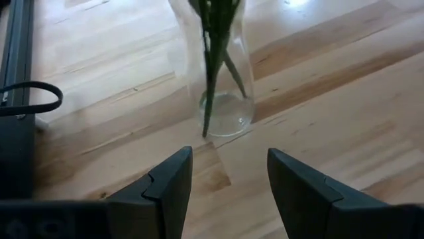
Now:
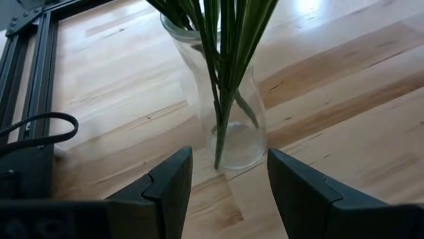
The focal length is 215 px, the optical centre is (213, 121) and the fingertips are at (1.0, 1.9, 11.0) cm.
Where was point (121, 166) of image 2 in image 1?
[106, 137]
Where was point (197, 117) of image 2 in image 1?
[186, 88]
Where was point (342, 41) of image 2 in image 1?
[330, 17]
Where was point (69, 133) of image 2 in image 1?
[52, 103]
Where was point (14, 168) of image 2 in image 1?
out of view
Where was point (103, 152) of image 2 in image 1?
[87, 124]
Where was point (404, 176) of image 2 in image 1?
[383, 140]
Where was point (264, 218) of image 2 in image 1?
[251, 183]
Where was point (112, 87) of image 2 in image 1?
[96, 59]
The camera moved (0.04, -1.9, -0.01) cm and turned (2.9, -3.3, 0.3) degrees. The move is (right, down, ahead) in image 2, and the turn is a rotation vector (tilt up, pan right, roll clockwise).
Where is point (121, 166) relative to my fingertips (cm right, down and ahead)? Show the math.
In image 1: (106, 137)
Lens distortion: small
Corrected for the turn = (106, 137) rotated by (-2.9, 3.3, -0.3) degrees = (121, 148)
Parallax in y = 148 - 166 = -18 px
Pixels from centre = 148 - 121 = 27 px
Depth = (focal length · move down - pixels from centre · move ahead) / parallax = (215 · (-1.9) - 27 · (-0.01)) / (-18) = (-408.5 - (-0.27)) / (-18) = -408.23 / (-18) = 22.7 cm
Right of the camera = (x - centre x) · depth / focal length = (121 - 213) · 22.7 / 215 = -9.7 cm
Down from the camera = (y - centre y) · depth / focal length = (166 - 121) · 22.7 / 215 = 4.8 cm
Offset = (right, down, depth) - fingertips = (-9.7, 4.8, 22.7) - (1.0, 1.9, 11.0) = (-10.7, 2.9, 11.7) cm
Would closing now pinch that exact spot? no
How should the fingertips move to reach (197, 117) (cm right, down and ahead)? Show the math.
In image 1: (186, 88)
Lens distortion: small
Corrected for the turn = (186, 88) rotated by (-2.9, 3.3, -0.3) degrees = (198, 99)
Parallax in y = 99 - 117 = -18 px
Pixels from centre = 99 - 121 = -22 px
Depth = (focal length · move down - pixels from centre · move ahead) / parallax = (215 · (-1.9) - (-22) · (-0.01)) / (-18) = (-408.5 - 0.22) / (-18) = -408.72 / (-18) = 22.7 cm
Right of the camera = (x - centre x) · depth / focal length = (197 - 213) · 22.7 / 215 = -1.7 cm
Down from the camera = (y - centre y) · depth / focal length = (117 - 121) · 22.7 / 215 = -0.4 cm
Offset = (right, down, depth) - fingertips = (-1.7, -0.4, 22.7) - (1.0, 1.9, 11.0) = (-2.7, -2.3, 11.7) cm
Would closing now pinch that exact spot? no
